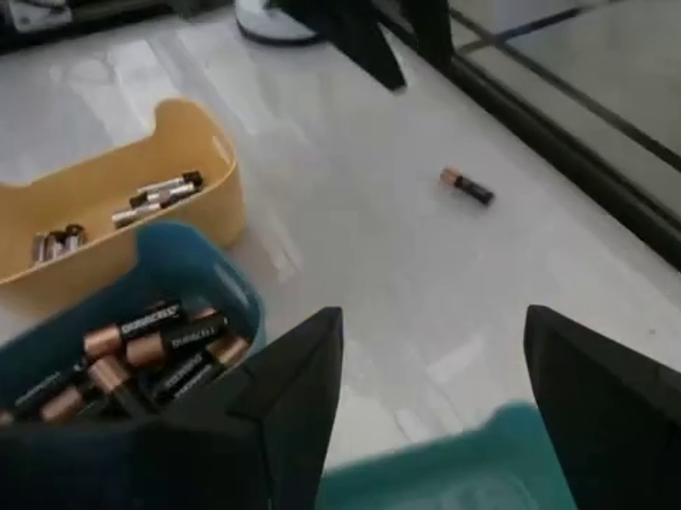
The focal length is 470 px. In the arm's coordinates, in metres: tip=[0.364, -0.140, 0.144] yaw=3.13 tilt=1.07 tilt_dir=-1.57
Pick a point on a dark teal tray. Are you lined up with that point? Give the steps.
Dark teal tray: at (175, 271)
Spot straight below the gripper: (422, 495)
Offset right in the image ≈ -0.132 m
Offset up in the image ≈ 0.102 m
Image right, in the arm's axes = (cos(yaw), sin(yaw)) = (cos(3.13), sin(3.13)) = (-1.000, 0.012)
Image up, in the arm's axes = (-sin(yaw), cos(yaw)) = (-0.012, -1.000)
Move = offset right · image right + offset up · image up = -0.132 · (-1.000, 0.012) + 0.102 · (-0.012, -1.000) = (0.131, -0.104) m
Goal = tip + move = (0.364, -0.140) + (0.131, -0.104) = (0.495, -0.244) m
Length of the move = √(0.131² + (-0.104)²) = 0.167 m
Lined up (within 0.02 m)? 0.167 ≥ 0.02, so no
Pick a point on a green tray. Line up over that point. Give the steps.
Green tray: at (480, 461)
Spot straight below the gripper: (422, 495)
Offset right in the image ≈ 0.028 m
Offset up in the image ≈ 0.013 m
Image right, in the arm's axes = (cos(yaw), sin(yaw)) = (cos(3.13), sin(3.13)) = (-1.000, 0.012)
Image up, in the arm's axes = (-sin(yaw), cos(yaw)) = (-0.012, -1.000)
Move = offset right · image right + offset up · image up = 0.028 · (-1.000, 0.012) + 0.013 · (-0.012, -1.000) = (-0.028, -0.013) m
Goal = tip + move = (0.364, -0.140) + (-0.028, -0.013) = (0.336, -0.153) m
Length of the move = √((-0.028)² + (-0.013)²) = 0.031 m
Lined up before moving (within 0.02 m)? 0.031 ≥ 0.02, so no
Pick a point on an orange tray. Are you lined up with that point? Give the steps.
Orange tray: at (155, 191)
Spot straight below the gripper: (422, 495)
Offset right in the image ≈ -0.176 m
Offset up in the image ≈ 0.181 m
Image right, in the arm's axes = (cos(yaw), sin(yaw)) = (cos(3.13), sin(3.13)) = (-1.000, 0.012)
Image up, in the arm's axes = (-sin(yaw), cos(yaw)) = (-0.012, -1.000)
Move = offset right · image right + offset up · image up = -0.176 · (-1.000, 0.012) + 0.181 · (-0.012, -1.000) = (0.174, -0.183) m
Goal = tip + move = (0.364, -0.140) + (0.174, -0.183) = (0.538, -0.323) m
Length of the move = √(0.174² + (-0.183)²) = 0.253 m
Lined up (within 0.02 m)? 0.253 ≥ 0.02, so no
